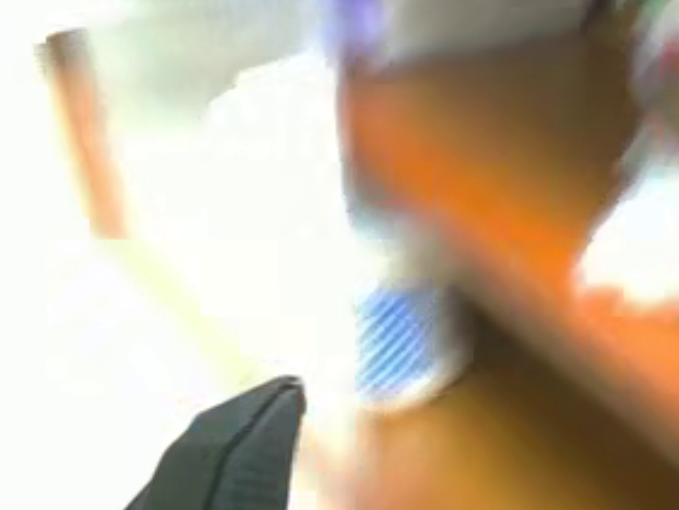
- the spot at pixel [646, 349] distance to camera: 9.3 inches.
- distant one of the spot at pixel [245, 426], the spot at pixel [588, 298]: The spot at pixel [588, 298].
- farther from camera (the spot at pixel [641, 332] vs the spot at pixel [368, 22]): The spot at pixel [368, 22].
- Distance (the spot at pixel [245, 426], the spot at pixel [368, 22]): 10.4 inches.
- distance camera to the spot at pixel [385, 10]: 13.5 inches.
- the spot at pixel [612, 269] depth from viewpoint: 9.9 inches.
